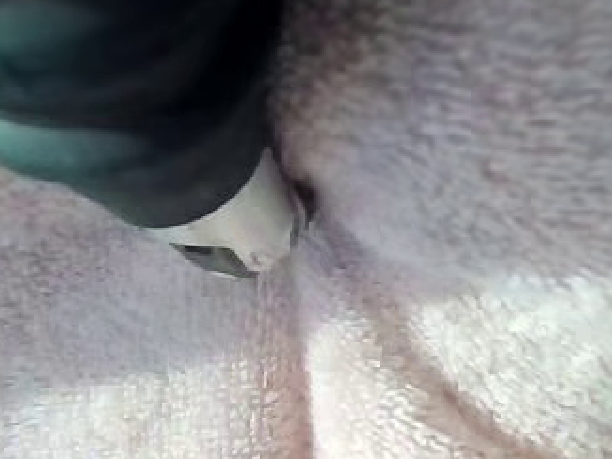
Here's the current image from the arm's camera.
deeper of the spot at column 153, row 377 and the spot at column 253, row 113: spot at column 153, row 377
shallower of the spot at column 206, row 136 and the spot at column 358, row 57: spot at column 206, row 136
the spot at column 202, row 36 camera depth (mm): 61
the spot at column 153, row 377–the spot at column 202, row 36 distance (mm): 70
